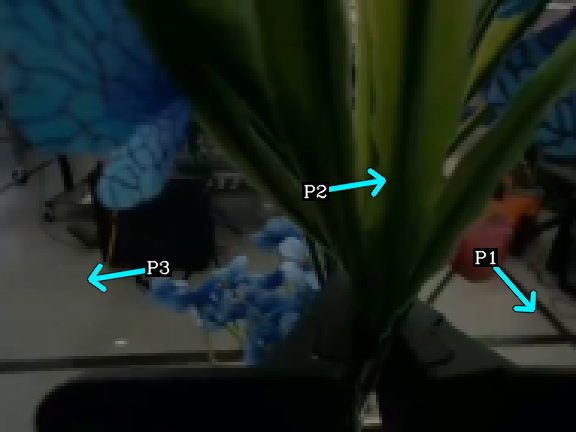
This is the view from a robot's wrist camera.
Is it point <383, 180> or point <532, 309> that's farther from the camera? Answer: point <532, 309>
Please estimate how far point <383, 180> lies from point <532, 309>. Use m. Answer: about 2.47 m
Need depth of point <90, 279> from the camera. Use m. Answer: about 2.21 m
